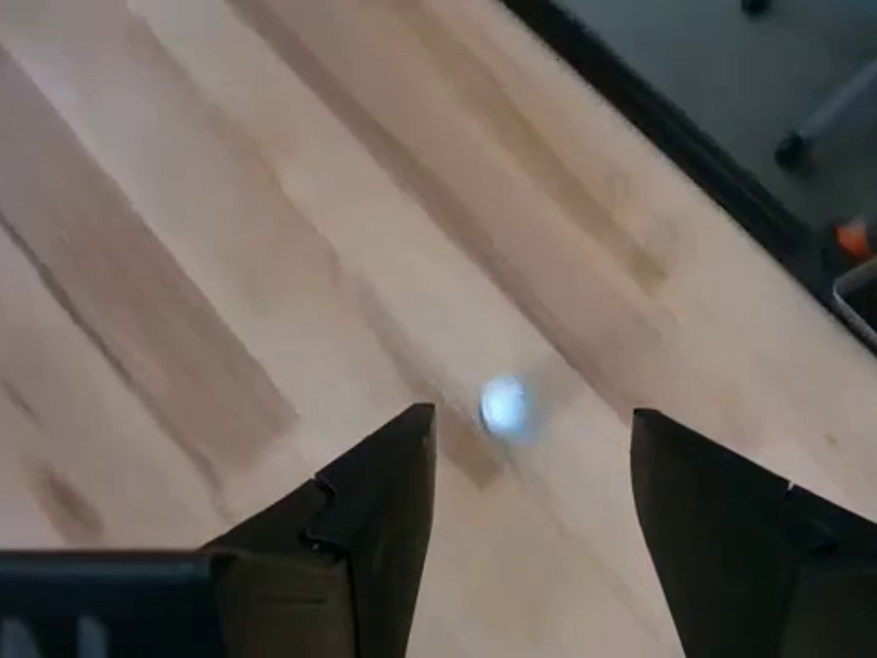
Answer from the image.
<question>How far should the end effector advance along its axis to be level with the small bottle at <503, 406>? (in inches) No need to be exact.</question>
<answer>3</answer>
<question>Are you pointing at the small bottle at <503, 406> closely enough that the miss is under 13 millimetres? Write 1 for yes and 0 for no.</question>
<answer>0</answer>
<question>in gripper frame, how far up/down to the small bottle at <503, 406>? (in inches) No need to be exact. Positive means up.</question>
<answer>-1</answer>
